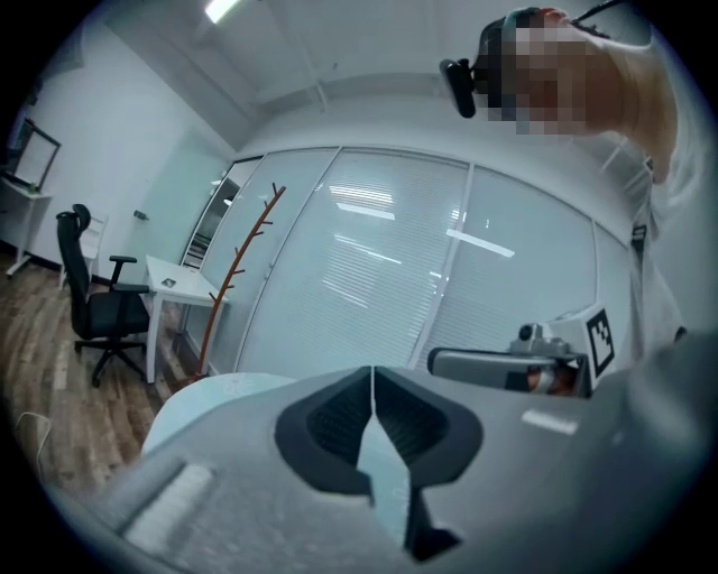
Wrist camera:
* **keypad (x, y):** not in the image
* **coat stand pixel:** (232,269)
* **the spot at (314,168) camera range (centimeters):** 125.7
